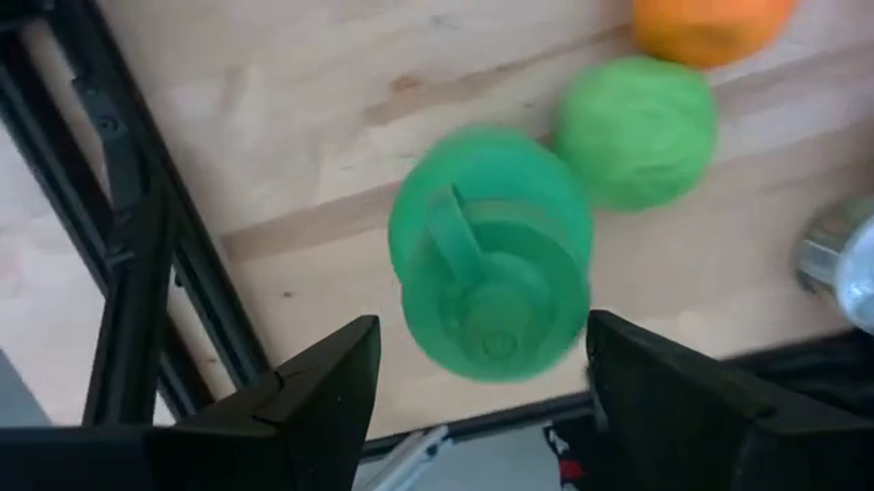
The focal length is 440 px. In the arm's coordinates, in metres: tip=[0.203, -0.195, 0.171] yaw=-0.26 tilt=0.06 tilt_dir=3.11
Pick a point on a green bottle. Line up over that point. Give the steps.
Green bottle: pixel (488, 259)
Spot straight below the gripper: (481, 326)
Gap right in the image ≈ 0.001 m
Gap up in the image ≈ 0.018 m
Image right, in the arm's axes = (cos(yaw), sin(yaw)) = (cos(-0.26), sin(-0.26)) = (0.966, -0.257)
Image up, in the arm's axes = (-sin(yaw), cos(yaw)) = (0.257, 0.966)
Move = gap right · image right + gap up · image up = 0.001 · (0.966, -0.257) + 0.018 · (0.257, 0.966) = (0.006, 0.017) m
Goal = tip + move = (0.203, -0.195) + (0.006, 0.017) = (0.209, -0.178) m
Distance to move = √(0.006² + 0.017²) = 0.018 m
Lined up before the move (within 0.02 m)? 0.018 < 0.02, so yes
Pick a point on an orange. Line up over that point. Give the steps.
Orange: pixel (703, 21)
Spot straight below the gripper: (481, 326)
Gap right in the image ≈ 0.097 m
Gap up in the image ≈ 0.081 m
Image right, in the arm's axes = (cos(yaw), sin(yaw)) = (cos(-0.26), sin(-0.26)) = (0.966, -0.257)
Image up, in the arm's axes = (-sin(yaw), cos(yaw)) = (0.257, 0.966)
Move = gap right · image right + gap up · image up = 0.097 · (0.966, -0.257) + 0.081 · (0.257, 0.966) = (0.115, 0.053) m
Goal = tip + move = (0.203, -0.195) + (0.115, 0.053) = (0.318, -0.142) m
Distance to move = √(0.115² + 0.053²) = 0.127 m
Lined up before the move (within 0.02 m)? 0.127 ≥ 0.02, so no
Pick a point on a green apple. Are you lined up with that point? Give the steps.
Green apple: pixel (638, 130)
Spot straight below the gripper: (481, 326)
Gap right in the image ≈ 0.074 m
Gap up in the image ≈ 0.035 m
Image right, in the arm's axes = (cos(yaw), sin(yaw)) = (cos(-0.26), sin(-0.26)) = (0.966, -0.257)
Image up, in the arm's axes = (-sin(yaw), cos(yaw)) = (0.257, 0.966)
Move = gap right · image right + gap up · image up = 0.074 · (0.966, -0.257) + 0.035 · (0.257, 0.966) = (0.080, 0.015) m
Goal = tip + move = (0.203, -0.195) + (0.080, 0.015) = (0.283, -0.180) m
Distance to move = √(0.080² + 0.015²) = 0.081 m
Lined up (within 0.02 m)? 0.081 ≥ 0.02, so no
